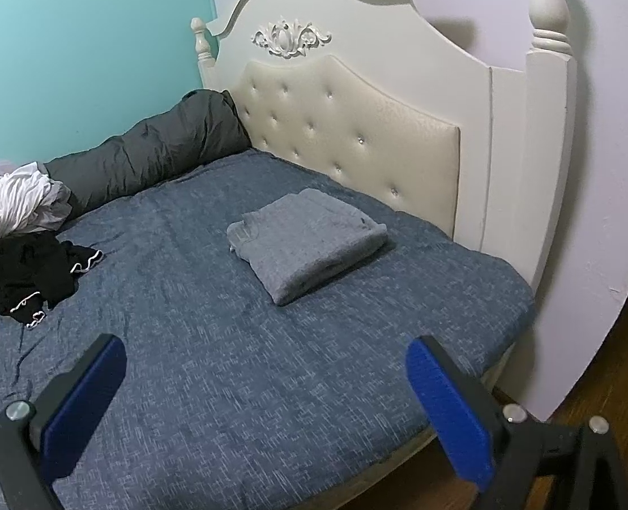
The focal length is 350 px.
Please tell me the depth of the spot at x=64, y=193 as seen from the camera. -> ~0.910 m.
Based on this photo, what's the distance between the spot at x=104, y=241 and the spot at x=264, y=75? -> ~0.683 m.
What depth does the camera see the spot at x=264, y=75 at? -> ~0.942 m.
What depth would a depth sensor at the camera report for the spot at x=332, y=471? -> ~0.338 m.
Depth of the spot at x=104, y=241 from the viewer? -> ~0.844 m.
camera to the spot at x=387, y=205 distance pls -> ~0.770 m.
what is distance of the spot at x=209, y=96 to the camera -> ~1.117 m.
